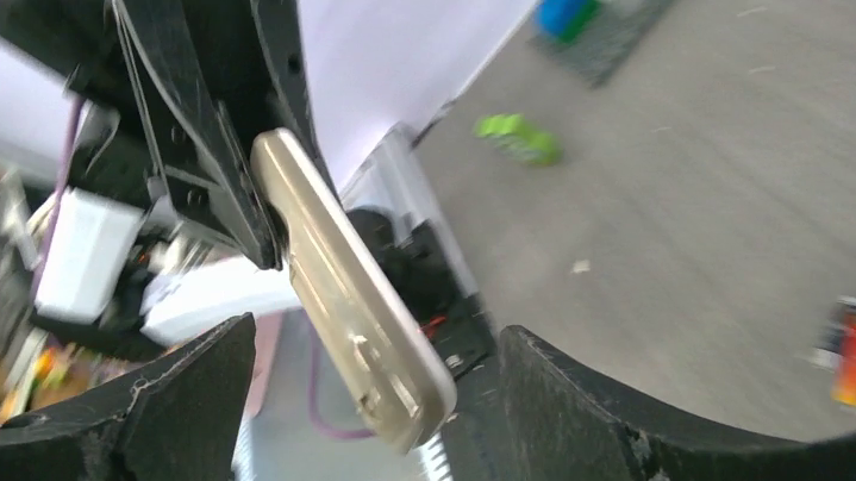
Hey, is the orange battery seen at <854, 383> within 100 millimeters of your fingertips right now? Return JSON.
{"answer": false}
